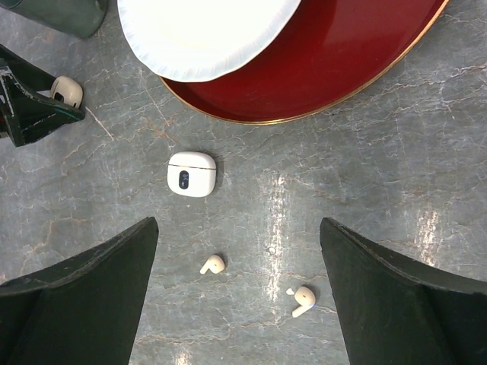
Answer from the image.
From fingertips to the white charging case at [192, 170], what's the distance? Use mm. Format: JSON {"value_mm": 154}
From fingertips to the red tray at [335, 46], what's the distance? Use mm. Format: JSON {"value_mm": 188}
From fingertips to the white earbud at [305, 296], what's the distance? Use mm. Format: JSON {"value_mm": 145}
